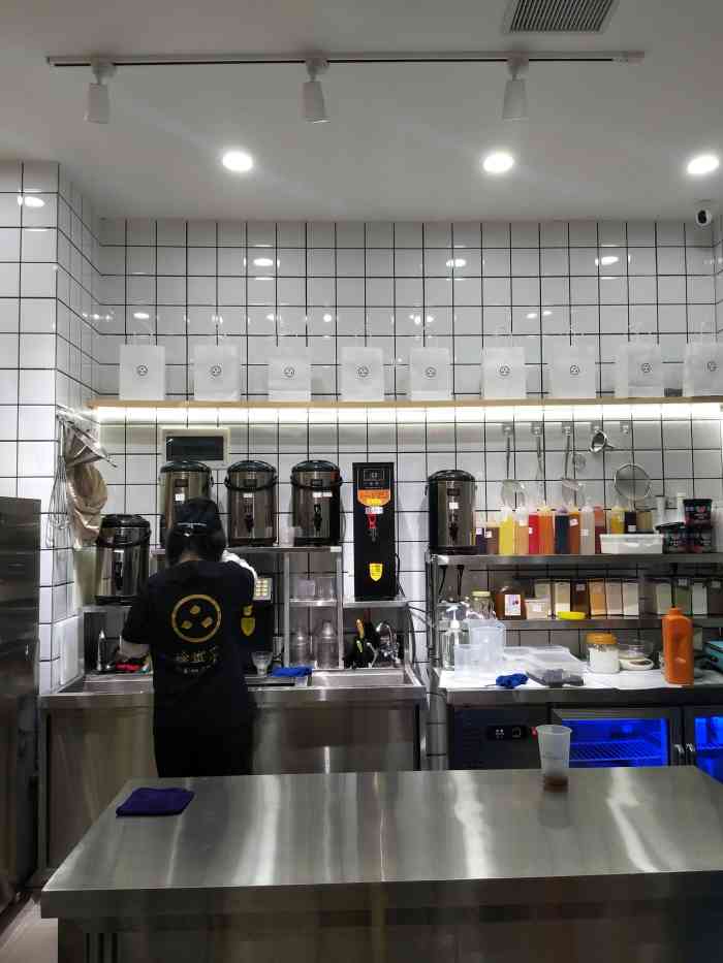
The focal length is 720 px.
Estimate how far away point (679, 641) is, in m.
3.07
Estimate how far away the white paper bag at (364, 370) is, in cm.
362.5
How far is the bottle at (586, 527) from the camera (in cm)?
354.6
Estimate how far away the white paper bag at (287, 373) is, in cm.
360.5
